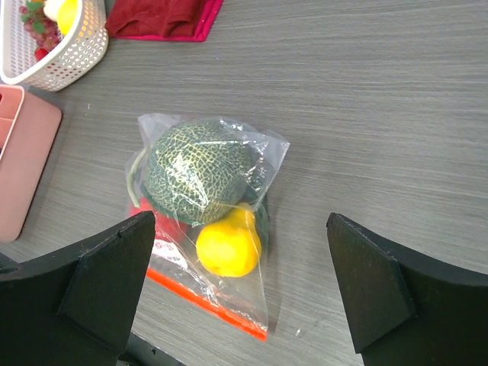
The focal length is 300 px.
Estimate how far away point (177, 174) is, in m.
0.294
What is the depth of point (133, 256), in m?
0.122
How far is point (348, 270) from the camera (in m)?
0.119
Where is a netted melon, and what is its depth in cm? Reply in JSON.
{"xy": [199, 165], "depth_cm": 29.0}
